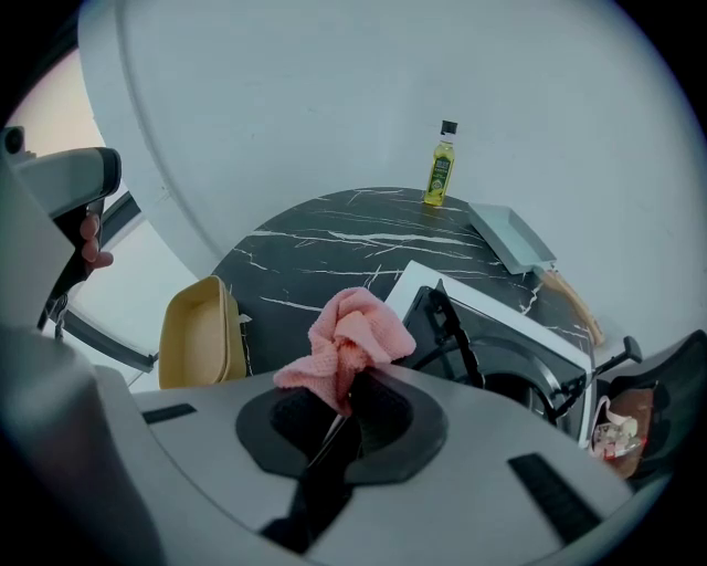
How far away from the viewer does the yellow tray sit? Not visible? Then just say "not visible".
Around 7.9 in.
